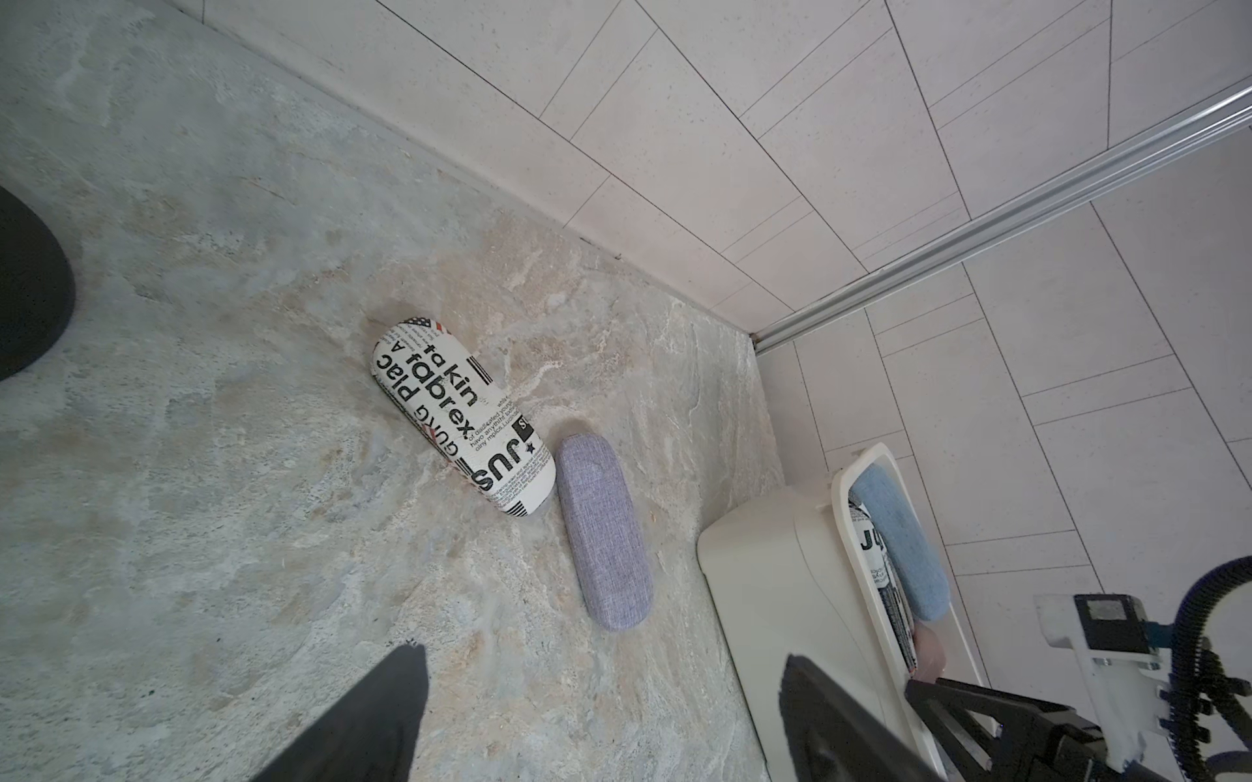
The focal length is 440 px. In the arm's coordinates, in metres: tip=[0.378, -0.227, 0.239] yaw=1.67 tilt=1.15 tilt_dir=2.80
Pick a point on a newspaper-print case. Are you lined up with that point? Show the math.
Newspaper-print case: at (454, 414)
Where the gripper would land if it went straight down: (329, 663)
Offset right in the image ≈ 0.031 m
Offset up in the image ≈ 0.142 m
Image right, in the arm's axes = (cos(yaw), sin(yaw)) = (cos(1.67), sin(1.67)) = (-0.099, 0.995)
Image up, in the arm's axes = (-sin(yaw), cos(yaw)) = (-0.995, -0.099)
Move = offset right × image right + offset up × image up = 0.031 × (-0.099, 0.995) + 0.142 × (-0.995, -0.099) = (-0.144, 0.017) m
Target = tip + move = (0.378, -0.227) + (-0.144, 0.017) = (0.234, -0.210) m
Distance to move = √((-0.144)² + 0.017²) = 0.145 m
Lined up (within 0.02 m)? 0.145 ≥ 0.02, so no
